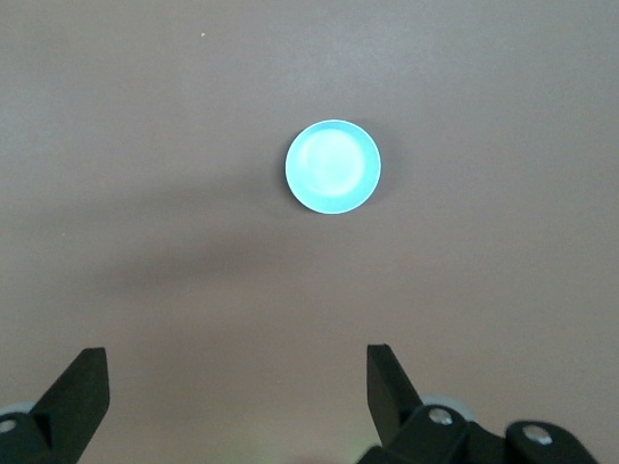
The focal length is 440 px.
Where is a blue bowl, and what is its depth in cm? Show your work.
Position in the image: (333, 157)
Edge pixels: (286, 166), (380, 166)
Apparent size = 380 - 286 = 94 px
Real size ≈ 12.1 cm
Distance = focal length * real size / apparent size = 440 * 12.1 / 94 = 56.6 cm
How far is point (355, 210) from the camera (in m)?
0.603
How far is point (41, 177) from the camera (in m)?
0.623
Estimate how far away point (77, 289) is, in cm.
64.8
